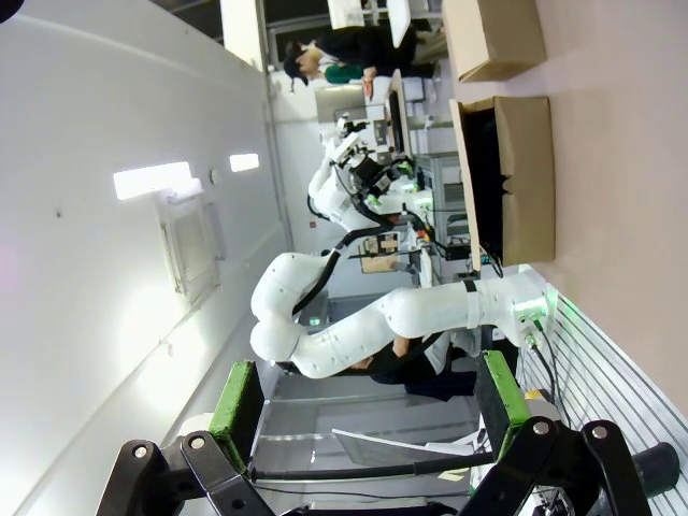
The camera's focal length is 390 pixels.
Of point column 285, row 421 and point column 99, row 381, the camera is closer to point column 99, row 381.
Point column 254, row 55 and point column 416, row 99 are 2.29 m apart.
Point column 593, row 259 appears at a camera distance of 0.41 m.
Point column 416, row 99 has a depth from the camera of 4.99 m.
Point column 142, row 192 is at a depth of 2.38 m.
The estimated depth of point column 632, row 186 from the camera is 0.31 m.
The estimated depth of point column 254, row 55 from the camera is 4.68 m.
